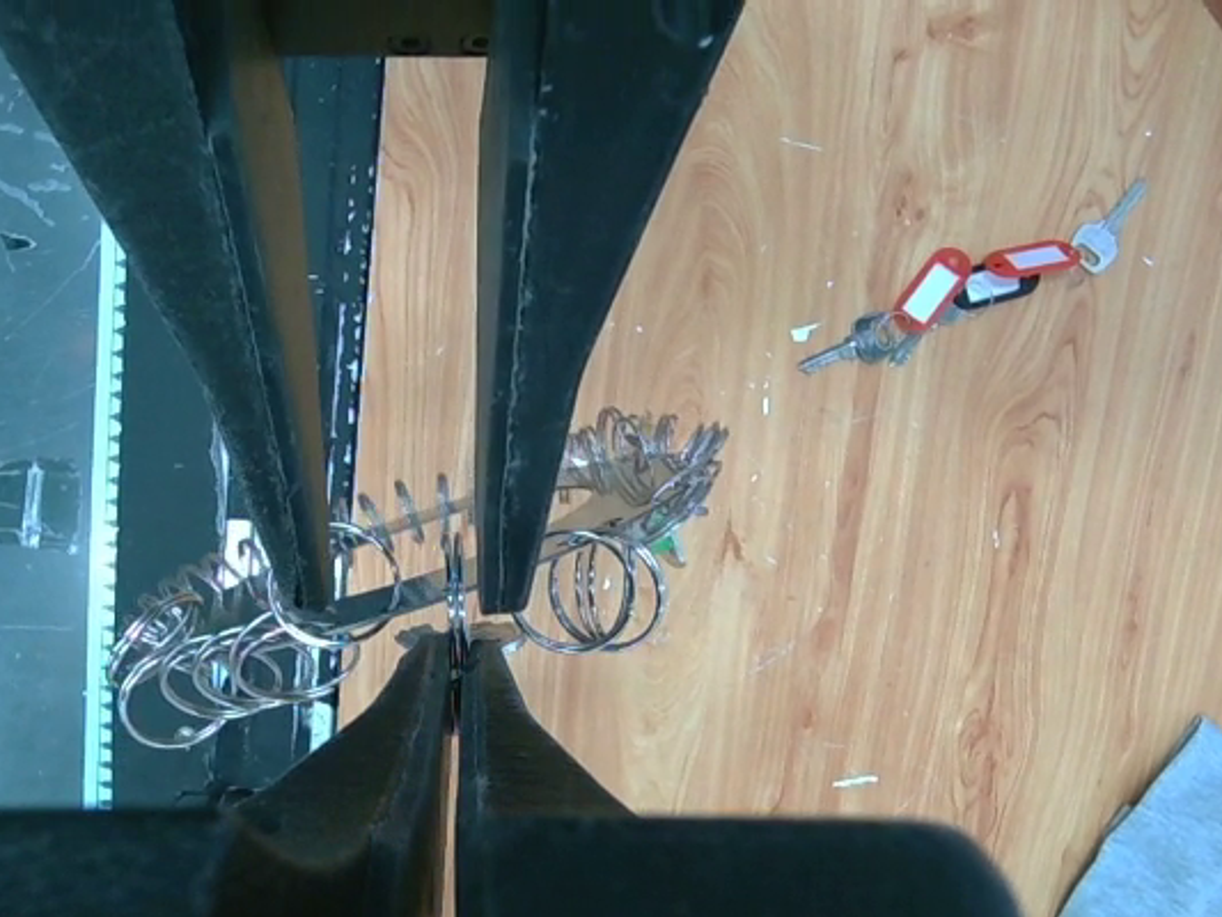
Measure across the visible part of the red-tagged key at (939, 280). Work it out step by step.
Physical size: about 4.8 cm
Edge pixels: (903, 326), (962, 252)
Apparent size = sqrt((962 - 903)^2 + (326 - 252)^2) = 95 px
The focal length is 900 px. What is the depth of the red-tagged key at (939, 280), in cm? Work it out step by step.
Distance from the camera = focal length * physical size / apparent size = 900 * 4.8 / 95 = 45.5 cm
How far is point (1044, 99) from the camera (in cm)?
45.5
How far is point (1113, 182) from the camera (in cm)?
46.4
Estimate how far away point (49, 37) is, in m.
0.070
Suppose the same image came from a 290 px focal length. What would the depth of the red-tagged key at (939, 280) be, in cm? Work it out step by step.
Distance from the camera = focal length * physical size / apparent size = 290 * 4.8 / 95 = 14.7 cm
